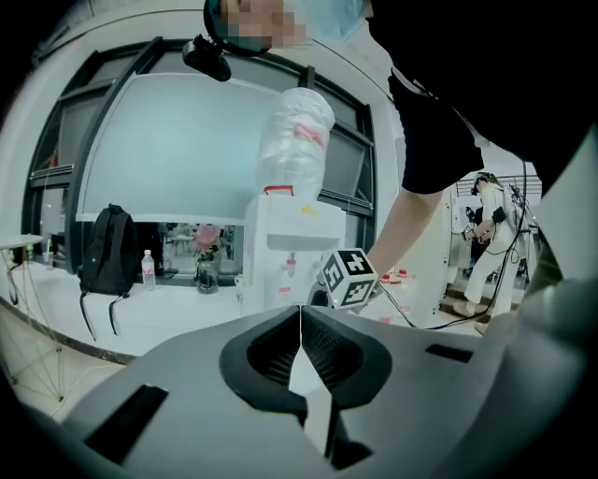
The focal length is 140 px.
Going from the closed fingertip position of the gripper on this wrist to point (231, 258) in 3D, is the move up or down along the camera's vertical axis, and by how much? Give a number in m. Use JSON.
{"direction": "down", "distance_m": 0.118}

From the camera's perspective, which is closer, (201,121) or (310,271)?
(310,271)

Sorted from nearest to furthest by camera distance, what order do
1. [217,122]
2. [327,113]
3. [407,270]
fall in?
[327,113] → [217,122] → [407,270]

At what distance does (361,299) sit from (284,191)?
0.398 meters

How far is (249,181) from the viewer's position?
3.288 ft

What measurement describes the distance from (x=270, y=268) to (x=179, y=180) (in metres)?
0.958

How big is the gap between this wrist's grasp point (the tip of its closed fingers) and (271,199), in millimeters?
315

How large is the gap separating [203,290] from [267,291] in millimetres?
564

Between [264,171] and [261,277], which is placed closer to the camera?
[261,277]

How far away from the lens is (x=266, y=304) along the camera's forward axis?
16.22 inches

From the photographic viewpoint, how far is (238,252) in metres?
1.053

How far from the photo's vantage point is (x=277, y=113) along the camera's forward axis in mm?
436

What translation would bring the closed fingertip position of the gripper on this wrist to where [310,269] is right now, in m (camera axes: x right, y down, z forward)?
(0.032, 0.061, 0.375)

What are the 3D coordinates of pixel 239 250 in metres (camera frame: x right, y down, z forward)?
(-0.467, 0.102, 1.053)

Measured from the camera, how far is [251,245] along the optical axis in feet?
1.306

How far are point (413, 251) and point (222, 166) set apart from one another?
69.39 inches

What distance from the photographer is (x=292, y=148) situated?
434mm

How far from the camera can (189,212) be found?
2.701ft

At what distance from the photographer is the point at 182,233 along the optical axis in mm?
881

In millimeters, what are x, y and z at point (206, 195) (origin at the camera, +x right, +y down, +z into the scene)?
(-659, -293, 870)

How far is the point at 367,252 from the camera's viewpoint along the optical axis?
5.118ft

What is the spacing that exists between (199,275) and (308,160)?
31.70 inches

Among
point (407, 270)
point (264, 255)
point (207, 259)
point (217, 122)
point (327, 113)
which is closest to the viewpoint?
point (264, 255)

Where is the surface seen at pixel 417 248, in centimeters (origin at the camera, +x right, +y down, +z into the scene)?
(108.5, 10.2, 107.2)

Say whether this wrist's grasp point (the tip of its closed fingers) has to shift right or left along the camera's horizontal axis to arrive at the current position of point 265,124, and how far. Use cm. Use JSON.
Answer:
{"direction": "left", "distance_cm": 14.3}

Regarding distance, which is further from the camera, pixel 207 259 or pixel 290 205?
pixel 207 259

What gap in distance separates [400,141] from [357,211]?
3.266 feet
